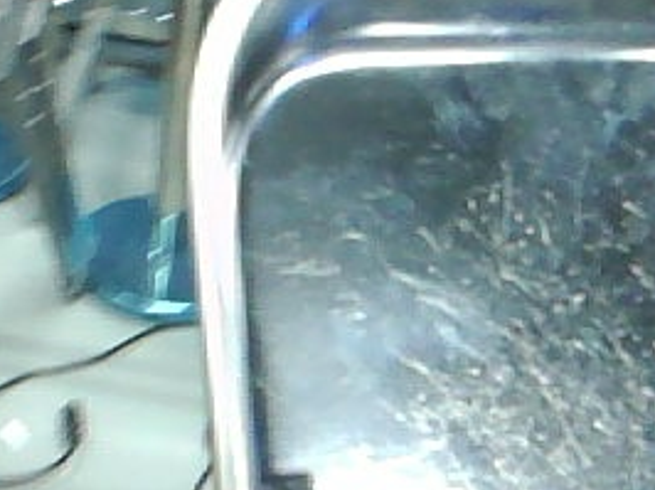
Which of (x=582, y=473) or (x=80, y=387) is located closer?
(x=582, y=473)

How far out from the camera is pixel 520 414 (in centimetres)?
17.6

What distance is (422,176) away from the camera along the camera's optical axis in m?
0.182

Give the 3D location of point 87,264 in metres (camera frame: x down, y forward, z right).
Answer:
(0.028, 1.694, -0.338)

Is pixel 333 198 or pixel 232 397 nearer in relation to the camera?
pixel 232 397

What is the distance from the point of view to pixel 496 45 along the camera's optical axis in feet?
0.620

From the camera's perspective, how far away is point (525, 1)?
0.184 meters

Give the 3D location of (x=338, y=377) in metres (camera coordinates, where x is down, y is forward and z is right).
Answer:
(0.018, 0.167, 0.001)

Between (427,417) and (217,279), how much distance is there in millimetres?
47

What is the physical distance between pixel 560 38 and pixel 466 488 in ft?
0.237

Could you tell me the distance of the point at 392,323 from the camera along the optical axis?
172 millimetres

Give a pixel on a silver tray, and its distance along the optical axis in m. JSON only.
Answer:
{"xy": [638, 301], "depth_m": 0.189}

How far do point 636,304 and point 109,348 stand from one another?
4.853 feet

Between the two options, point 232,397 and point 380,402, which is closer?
point 232,397

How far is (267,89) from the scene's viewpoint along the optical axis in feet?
0.587

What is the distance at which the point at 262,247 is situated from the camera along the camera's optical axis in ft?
0.560

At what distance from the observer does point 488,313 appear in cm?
18.0

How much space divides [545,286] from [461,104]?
3.0cm
